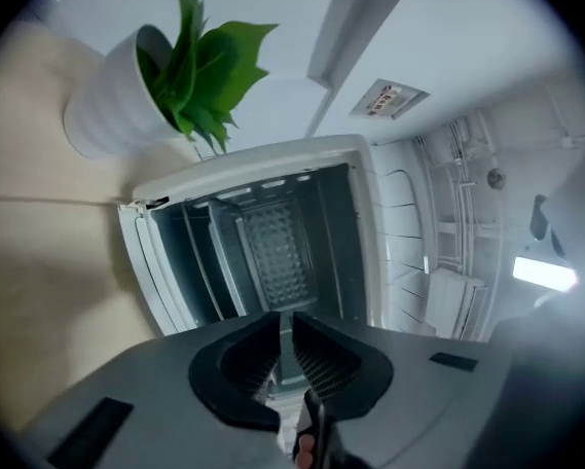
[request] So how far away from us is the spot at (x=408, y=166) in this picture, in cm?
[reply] The camera is 164.7 centimetres from the spot at (x=408, y=166).
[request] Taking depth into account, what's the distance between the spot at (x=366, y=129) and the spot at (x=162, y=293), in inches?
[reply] My estimate is 70.6 inches.
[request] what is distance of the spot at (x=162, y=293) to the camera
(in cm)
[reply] 12.1 centimetres.
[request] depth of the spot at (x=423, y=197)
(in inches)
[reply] 67.1 inches from the camera.
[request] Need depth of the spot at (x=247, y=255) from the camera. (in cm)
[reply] It's about 35.8 centimetres away.
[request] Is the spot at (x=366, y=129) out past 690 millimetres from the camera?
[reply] yep
